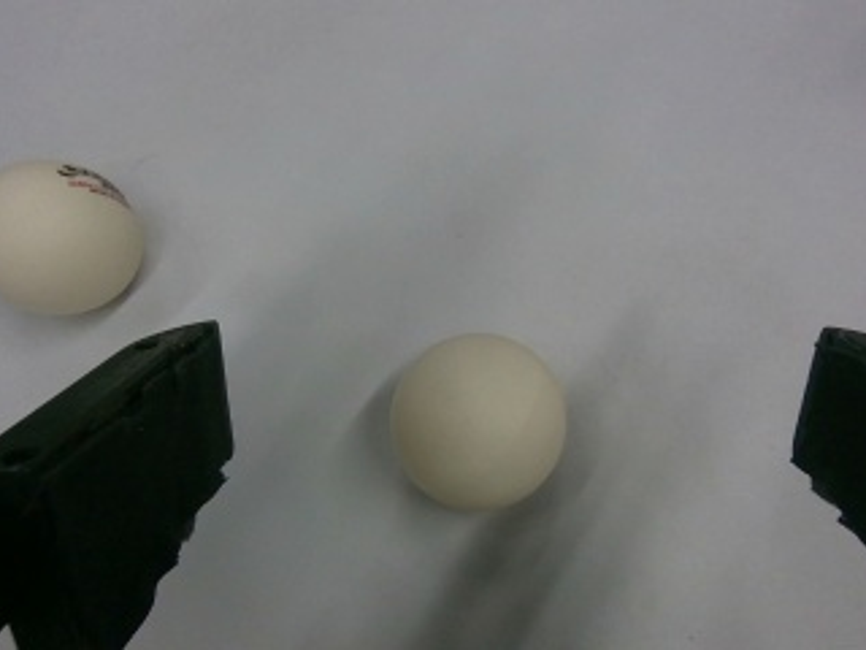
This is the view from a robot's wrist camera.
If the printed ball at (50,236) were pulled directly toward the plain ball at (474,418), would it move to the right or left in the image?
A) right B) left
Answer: A) right
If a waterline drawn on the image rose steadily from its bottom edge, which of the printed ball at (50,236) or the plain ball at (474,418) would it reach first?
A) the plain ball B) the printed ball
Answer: A) the plain ball
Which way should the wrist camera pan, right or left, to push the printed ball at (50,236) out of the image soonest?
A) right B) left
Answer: A) right
